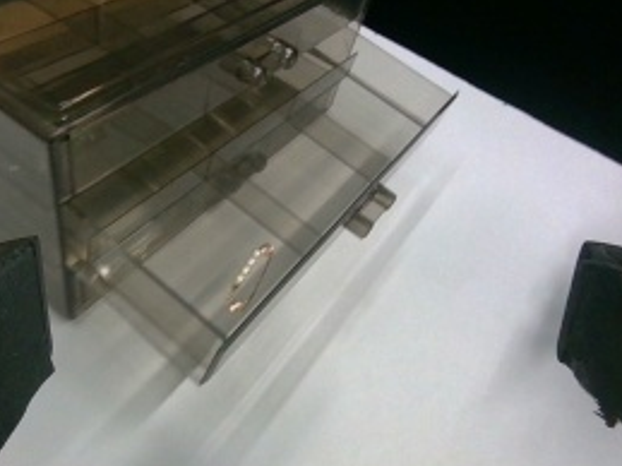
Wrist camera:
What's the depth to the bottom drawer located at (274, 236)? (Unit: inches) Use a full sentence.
The bottom drawer located at (274, 236) has a depth from the camera of 11.3 inches.

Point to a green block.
I don't see any green block in this image.

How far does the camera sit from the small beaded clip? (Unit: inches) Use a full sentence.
The distance between the lens and the small beaded clip is 10.4 inches.

